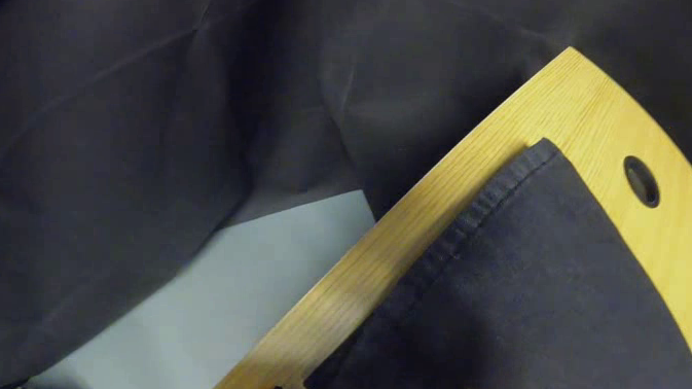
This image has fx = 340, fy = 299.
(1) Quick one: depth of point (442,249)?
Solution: About 17.1 cm from the camera.
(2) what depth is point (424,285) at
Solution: 16.3 cm from the camera.
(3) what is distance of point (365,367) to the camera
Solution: Close to 14.3 cm.
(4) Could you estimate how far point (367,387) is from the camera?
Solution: It's about 13.8 cm away.
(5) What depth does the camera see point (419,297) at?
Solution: Somewhere near 16.1 cm.
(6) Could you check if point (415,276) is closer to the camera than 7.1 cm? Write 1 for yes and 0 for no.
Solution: 0
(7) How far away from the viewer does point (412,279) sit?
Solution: Somewhere near 16.4 cm.
